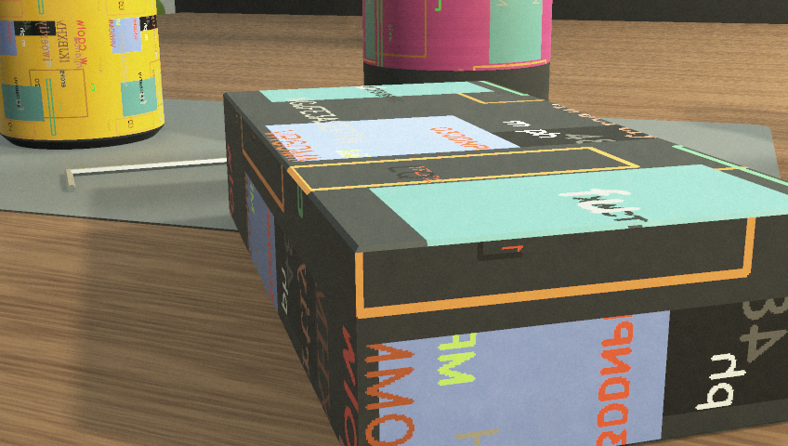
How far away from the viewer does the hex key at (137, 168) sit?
38.8 cm, roughly.
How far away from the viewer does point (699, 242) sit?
16.3 cm, roughly.
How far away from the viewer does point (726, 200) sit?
17.3 cm, roughly.
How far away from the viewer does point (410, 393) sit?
15.5 cm, roughly.
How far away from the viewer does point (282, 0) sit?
138.3 cm, roughly.
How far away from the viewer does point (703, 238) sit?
16.3 cm, roughly.
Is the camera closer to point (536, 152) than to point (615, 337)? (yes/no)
No
